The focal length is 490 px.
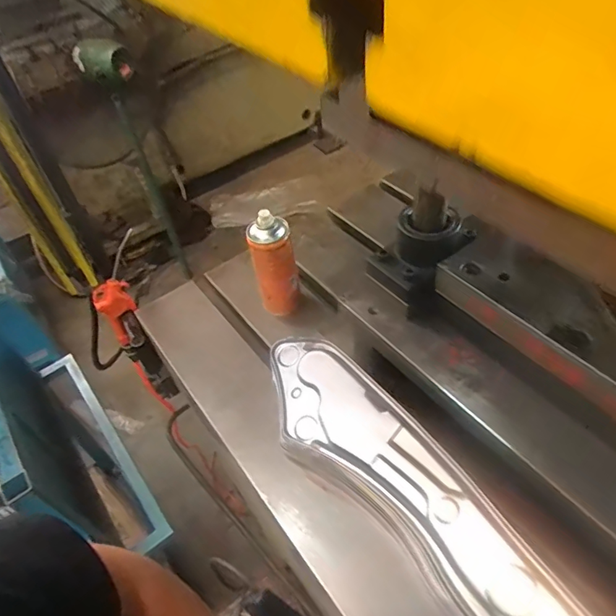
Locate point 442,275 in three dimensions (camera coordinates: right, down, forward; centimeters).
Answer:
(15.0, -3.6, 54.7)

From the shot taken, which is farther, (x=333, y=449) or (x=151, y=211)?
(x=151, y=211)

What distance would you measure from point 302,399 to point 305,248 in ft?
1.228

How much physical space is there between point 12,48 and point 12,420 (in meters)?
0.969

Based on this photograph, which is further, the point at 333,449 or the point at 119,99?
the point at 119,99

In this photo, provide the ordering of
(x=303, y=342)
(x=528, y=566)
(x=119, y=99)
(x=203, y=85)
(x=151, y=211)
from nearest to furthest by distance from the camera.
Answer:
1. (x=528, y=566)
2. (x=303, y=342)
3. (x=119, y=99)
4. (x=203, y=85)
5. (x=151, y=211)

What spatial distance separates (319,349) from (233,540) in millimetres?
1116

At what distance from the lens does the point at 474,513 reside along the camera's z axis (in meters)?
0.476

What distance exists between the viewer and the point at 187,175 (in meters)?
2.798

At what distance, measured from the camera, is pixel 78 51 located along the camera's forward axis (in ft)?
5.426

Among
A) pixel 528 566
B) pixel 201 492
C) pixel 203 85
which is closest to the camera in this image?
pixel 528 566

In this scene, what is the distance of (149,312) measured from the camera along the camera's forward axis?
2.762ft

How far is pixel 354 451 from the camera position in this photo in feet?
1.819

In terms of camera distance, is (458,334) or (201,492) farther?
(201,492)

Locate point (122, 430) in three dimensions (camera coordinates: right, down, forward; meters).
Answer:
(-0.699, 0.459, 1.849)

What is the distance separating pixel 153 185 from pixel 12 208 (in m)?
0.818

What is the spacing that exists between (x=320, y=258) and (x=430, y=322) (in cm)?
36.8

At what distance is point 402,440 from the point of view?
536 millimetres

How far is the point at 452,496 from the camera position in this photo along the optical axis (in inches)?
19.32

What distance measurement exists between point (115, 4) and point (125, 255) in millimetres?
1081

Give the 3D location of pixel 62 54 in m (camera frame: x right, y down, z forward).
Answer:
(-0.812, -0.839, 1.627)

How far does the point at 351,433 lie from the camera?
0.562m

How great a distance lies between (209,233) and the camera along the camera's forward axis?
9.441 ft
